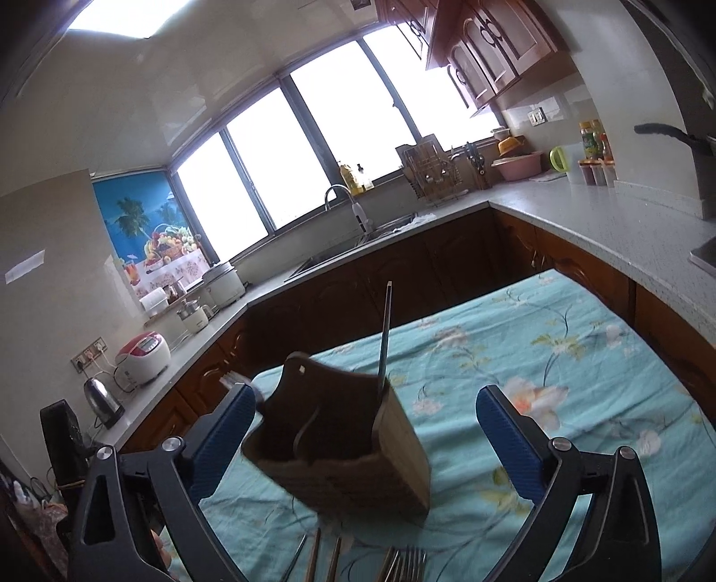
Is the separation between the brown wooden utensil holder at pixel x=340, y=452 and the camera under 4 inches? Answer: No
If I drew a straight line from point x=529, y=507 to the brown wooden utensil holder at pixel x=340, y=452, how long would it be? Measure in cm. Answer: Approximately 18.7 centimeters.
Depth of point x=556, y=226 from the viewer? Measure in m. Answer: Roughly 0.539 meters from the viewpoint.
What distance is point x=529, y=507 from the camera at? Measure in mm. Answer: About 167 millimeters from the camera.
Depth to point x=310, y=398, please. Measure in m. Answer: Roughly 0.247 meters.
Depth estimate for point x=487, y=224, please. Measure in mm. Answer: Somewhere near 1148 millimeters.
